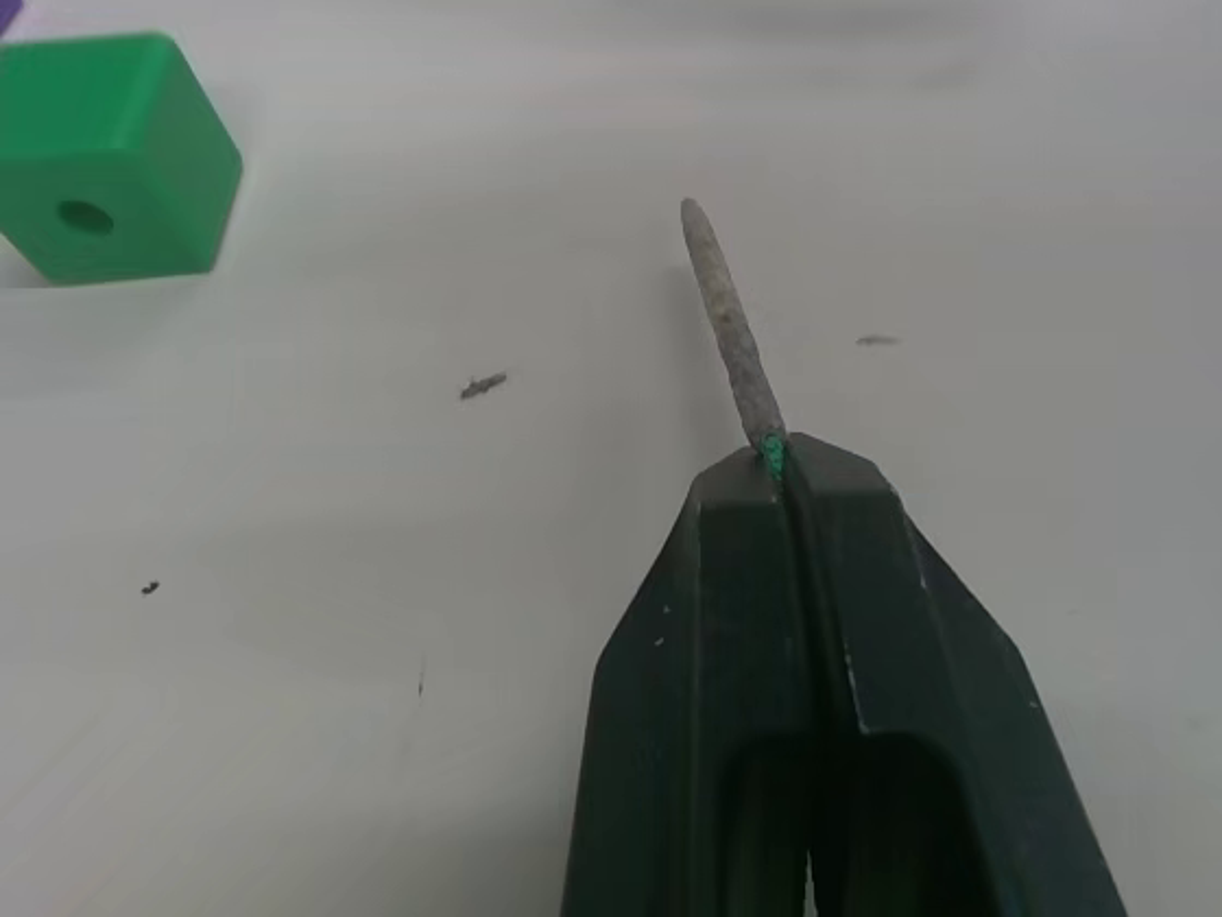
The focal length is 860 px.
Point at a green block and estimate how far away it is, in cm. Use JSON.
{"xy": [118, 153], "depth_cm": 12.8}
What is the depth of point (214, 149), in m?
0.15
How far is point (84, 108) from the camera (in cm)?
13.1
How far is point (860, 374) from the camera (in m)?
0.13
